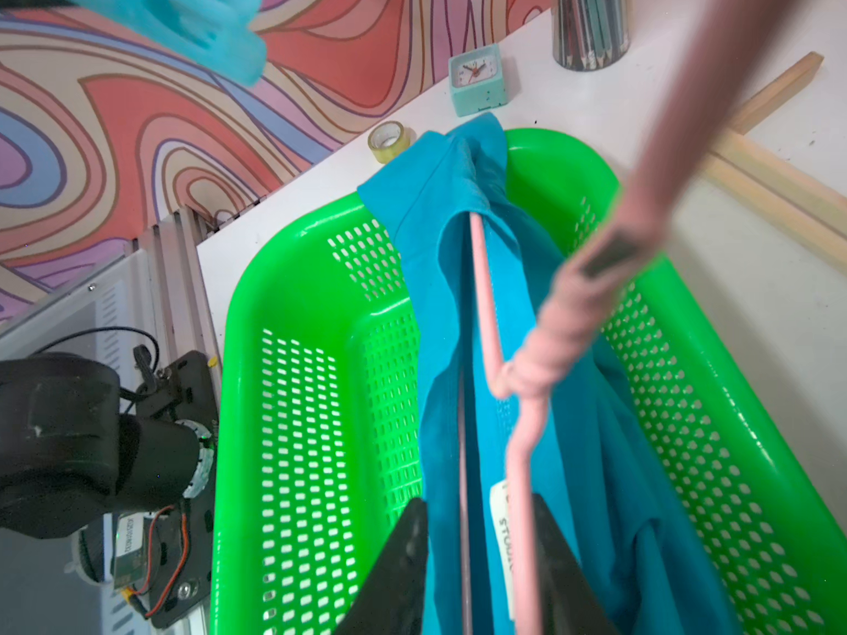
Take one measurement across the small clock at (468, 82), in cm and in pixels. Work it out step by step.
True size ~ 5.9 cm
Opposite edges: (449, 88), (503, 73)
Size in the image = sqrt((503 - 449)**2 + (88 - 73)**2) = 56 px
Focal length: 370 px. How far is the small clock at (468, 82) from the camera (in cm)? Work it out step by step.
Depth = focal length * true size / size in the image = 370 * 5.9 / 56 = 39.0 cm
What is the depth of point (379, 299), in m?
0.32
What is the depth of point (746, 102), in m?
0.33
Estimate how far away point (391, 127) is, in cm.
41.7
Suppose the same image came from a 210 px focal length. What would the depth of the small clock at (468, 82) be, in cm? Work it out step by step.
Depth = focal length * true size / size in the image = 210 * 5.9 / 56 = 22.1 cm
